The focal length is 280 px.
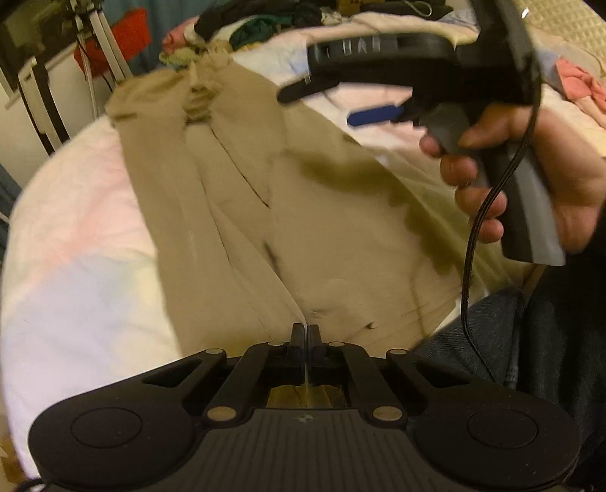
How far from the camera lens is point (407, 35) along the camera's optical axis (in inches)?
3.89

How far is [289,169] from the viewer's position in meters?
0.247

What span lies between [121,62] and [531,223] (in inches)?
51.91

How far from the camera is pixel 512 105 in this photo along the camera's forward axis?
11.2cm

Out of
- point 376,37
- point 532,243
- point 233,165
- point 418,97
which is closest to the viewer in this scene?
point 376,37

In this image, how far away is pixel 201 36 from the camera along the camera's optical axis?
899 millimetres

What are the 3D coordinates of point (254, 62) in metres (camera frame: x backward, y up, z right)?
(-0.445, 0.345, -0.090)

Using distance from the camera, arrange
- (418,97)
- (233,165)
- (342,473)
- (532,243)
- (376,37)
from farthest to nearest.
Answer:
(233,165), (418,97), (532,243), (376,37), (342,473)

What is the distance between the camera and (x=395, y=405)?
0.059m

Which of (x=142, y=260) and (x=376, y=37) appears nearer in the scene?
(x=376, y=37)

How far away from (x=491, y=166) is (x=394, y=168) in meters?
0.116

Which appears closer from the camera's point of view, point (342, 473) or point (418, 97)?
point (342, 473)

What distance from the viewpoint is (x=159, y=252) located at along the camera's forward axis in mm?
216

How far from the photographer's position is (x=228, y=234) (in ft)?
0.709

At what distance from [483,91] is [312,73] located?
0.096m

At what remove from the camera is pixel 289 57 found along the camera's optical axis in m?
0.443

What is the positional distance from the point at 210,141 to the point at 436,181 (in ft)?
0.770

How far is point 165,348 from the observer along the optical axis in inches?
6.96

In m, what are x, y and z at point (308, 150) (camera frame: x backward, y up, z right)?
(-0.260, 0.091, 0.005)

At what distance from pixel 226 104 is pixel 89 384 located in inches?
13.41

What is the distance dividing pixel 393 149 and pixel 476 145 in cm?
13.7

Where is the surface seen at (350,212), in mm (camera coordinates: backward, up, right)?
(-225, 27, 38)
